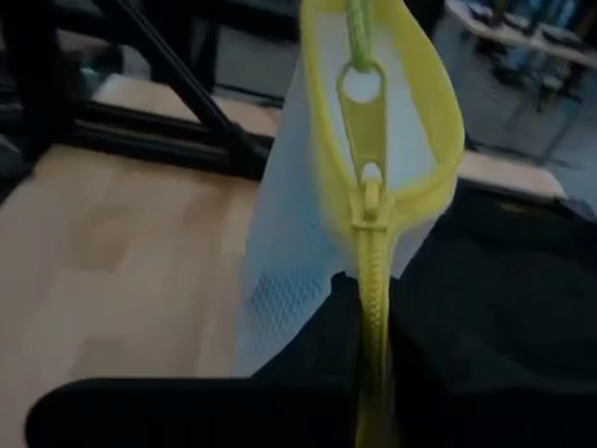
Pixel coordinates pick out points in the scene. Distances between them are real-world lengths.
The distance from the point at (50, 390) to the point at (210, 339) is 11.4 cm.
In camera coordinates, the point at (179, 102) has a depth of 57.2 cm.
Measured in 3D, the distance from the point at (470, 365) to the point at (24, 157) is 49.2 cm.
When the point at (470, 365) and the point at (90, 372) are compared by distance to the camera, the closer is the point at (470, 365).
The point at (24, 157) is at a depth of 43.3 cm.
The point at (300, 223) appears at a camera distance of 13.4 cm.
The camera sees the point at (210, 339) at a depth of 34.2 cm.
